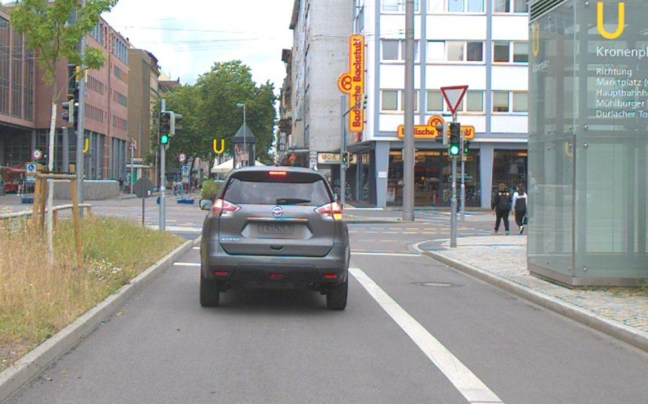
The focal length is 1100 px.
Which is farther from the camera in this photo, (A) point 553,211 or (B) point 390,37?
(B) point 390,37

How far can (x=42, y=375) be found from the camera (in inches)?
336

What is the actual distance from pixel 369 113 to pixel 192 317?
174 ft

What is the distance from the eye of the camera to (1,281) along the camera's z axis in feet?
36.6

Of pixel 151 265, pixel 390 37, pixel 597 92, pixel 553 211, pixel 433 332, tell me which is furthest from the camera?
pixel 390 37

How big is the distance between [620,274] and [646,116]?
221 centimetres

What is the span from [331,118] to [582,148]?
2502 inches

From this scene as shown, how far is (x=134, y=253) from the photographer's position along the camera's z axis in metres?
19.4

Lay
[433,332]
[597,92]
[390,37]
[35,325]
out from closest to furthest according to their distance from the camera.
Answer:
[35,325] < [433,332] < [597,92] < [390,37]

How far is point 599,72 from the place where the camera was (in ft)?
52.3

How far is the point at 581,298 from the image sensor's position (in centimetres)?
1491

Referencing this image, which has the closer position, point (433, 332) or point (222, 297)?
point (433, 332)

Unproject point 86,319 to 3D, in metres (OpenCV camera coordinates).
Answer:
(-2.43, 1.14, 11.23)

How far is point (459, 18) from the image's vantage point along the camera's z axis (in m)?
65.2

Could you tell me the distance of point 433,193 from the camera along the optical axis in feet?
241

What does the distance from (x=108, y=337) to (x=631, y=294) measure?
25.6 ft

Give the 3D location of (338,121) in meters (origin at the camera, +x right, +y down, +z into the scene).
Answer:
(1.03, -5.52, 79.31)

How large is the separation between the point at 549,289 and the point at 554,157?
2.11 metres

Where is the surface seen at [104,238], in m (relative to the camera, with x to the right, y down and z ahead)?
(-3.92, 0.62, 19.52)

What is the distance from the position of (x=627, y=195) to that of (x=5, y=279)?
8.97 m

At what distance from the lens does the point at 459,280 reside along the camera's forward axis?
18.9 metres

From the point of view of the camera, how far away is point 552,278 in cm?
1744

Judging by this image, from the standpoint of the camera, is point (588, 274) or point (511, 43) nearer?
point (588, 274)
